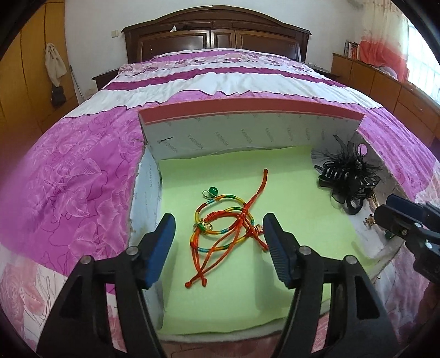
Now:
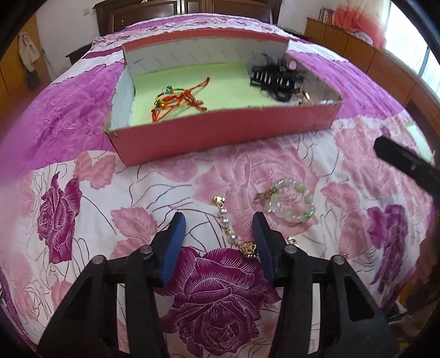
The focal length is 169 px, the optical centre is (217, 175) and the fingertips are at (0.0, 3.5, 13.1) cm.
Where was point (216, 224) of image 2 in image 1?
out of view
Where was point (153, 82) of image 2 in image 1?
[188, 171]
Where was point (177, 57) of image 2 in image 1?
[224, 137]
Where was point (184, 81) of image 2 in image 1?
[233, 173]
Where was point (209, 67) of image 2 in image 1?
[268, 152]
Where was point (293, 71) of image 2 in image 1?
[368, 168]
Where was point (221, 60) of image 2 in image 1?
[285, 143]
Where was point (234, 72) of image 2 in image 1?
[298, 160]
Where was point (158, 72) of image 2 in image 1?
[195, 157]
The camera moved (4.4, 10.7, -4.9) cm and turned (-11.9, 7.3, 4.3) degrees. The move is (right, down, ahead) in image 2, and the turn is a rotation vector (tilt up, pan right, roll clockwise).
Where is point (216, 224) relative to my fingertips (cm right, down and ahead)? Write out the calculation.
Same point in image 1: out of view, so can't triangulate
Estimated depth ≈ 12.3 cm
Right of the camera = (x - centre x) * depth / focal length = (216 - 217) * 12.3 / 169 = -0.1 cm
Down from the camera = (y - centre y) * depth / focal length = (224 - 175) * 12.3 / 169 = 3.6 cm
Offset = (right, down, depth) - fingertips = (-0.1, 3.6, 12.3) - (0.0, 3.5, 13.1) = (-0.1, 0.1, -0.8) cm
Would closing now pinch that exact spot? yes
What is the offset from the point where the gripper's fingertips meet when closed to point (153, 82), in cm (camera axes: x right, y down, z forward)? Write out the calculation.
Same point in image 1: (188, 171)
Lens distortion: too large to triangulate
Estimated depth ≈ 22.1 cm
Right of the camera ≈ -9.9 cm
Down from the camera ≈ -14.5 cm
Offset = (right, down, depth) - fingertips = (-9.9, -14.5, 22.1) - (0.0, 3.5, 13.1) = (-9.9, -18.0, 9.0) cm
Would closing now pinch that exact spot? no
